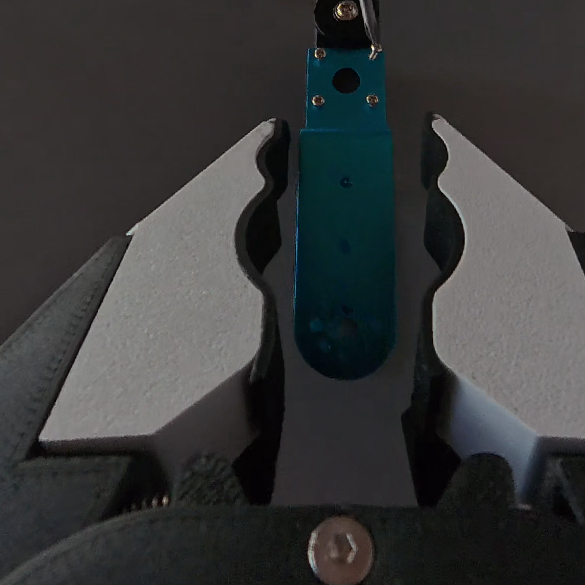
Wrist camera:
camera range to point (24, 525)	7 centimeters
the blue metal bracket at pixel (344, 225) depth value	14 centimeters
the small screw at pixel (374, 49) depth	15 centimeters
